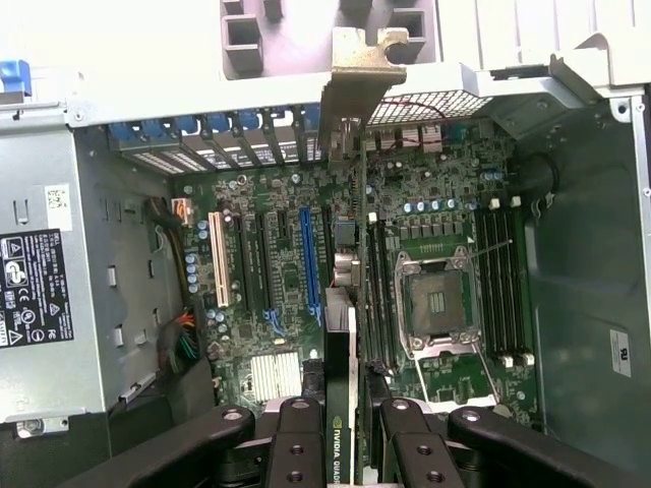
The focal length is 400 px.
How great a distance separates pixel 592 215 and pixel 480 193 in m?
0.108

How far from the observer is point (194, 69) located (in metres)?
0.386

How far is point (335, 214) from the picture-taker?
37.6 cm

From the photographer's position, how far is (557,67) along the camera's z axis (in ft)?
0.779

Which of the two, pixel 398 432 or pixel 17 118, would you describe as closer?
pixel 398 432

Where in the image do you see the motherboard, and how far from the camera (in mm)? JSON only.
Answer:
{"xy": [255, 295], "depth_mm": 374}

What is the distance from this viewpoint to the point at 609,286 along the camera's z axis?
0.272 m

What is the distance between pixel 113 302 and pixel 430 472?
0.769ft

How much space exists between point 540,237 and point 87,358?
0.367m

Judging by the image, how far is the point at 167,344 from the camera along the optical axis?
1.008 ft

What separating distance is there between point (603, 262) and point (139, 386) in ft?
1.081

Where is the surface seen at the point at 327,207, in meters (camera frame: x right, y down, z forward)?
(0.002, -0.038, 0.371)

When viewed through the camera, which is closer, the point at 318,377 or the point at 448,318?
the point at 318,377

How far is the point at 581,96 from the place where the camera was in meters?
0.242

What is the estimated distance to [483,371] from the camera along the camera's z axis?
38.3 cm

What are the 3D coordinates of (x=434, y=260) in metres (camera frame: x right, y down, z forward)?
(0.104, 0.011, 0.377)

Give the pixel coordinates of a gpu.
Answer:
(353, 356)

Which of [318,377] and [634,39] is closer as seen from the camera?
[318,377]

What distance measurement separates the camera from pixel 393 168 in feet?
1.234
